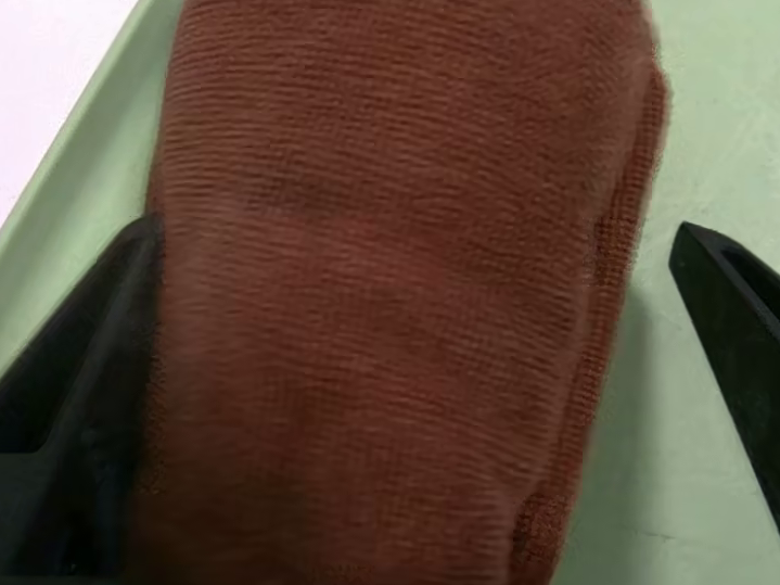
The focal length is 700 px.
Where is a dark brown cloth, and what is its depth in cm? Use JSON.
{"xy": [414, 99], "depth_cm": 9.5}
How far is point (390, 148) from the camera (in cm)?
9.5
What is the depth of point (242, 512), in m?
0.090
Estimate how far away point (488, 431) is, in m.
0.093
